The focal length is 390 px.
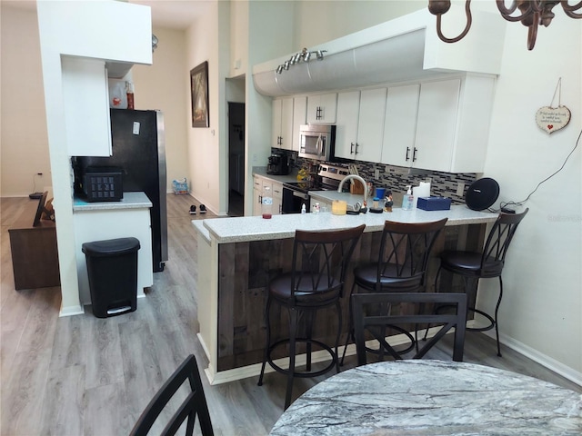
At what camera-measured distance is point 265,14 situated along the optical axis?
5.52 metres

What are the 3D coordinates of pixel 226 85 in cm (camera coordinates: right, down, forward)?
(-106, -220, 650)

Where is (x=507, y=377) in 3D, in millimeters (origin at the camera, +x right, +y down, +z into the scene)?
(758, 558, 1369)

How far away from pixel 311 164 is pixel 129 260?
9.66 feet

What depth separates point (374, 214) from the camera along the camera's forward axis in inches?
110

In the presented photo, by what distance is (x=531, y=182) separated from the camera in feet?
9.18

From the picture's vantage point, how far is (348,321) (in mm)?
2783

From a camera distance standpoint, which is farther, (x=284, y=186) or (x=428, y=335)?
(x=284, y=186)

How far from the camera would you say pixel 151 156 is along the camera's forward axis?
4.06 metres

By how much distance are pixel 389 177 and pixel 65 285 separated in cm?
315

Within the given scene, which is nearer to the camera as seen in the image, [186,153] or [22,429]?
[22,429]

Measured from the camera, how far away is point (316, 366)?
2.69 metres

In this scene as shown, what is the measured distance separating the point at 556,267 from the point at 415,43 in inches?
72.7

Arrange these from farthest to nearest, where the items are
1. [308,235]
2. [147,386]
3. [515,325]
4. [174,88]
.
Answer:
1. [174,88]
2. [515,325]
3. [147,386]
4. [308,235]

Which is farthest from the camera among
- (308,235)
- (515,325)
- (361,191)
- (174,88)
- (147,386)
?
(174,88)

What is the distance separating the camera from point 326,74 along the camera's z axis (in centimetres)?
396

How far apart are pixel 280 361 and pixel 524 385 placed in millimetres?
1609

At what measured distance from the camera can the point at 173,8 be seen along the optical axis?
6.72 m

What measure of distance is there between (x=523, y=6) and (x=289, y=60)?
3301 millimetres

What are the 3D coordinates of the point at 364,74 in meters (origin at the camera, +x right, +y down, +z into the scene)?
(0.65, -1.28, 3.50)

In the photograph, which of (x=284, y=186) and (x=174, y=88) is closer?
(x=284, y=186)

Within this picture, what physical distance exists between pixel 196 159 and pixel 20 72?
352 centimetres

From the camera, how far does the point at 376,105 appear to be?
3697mm
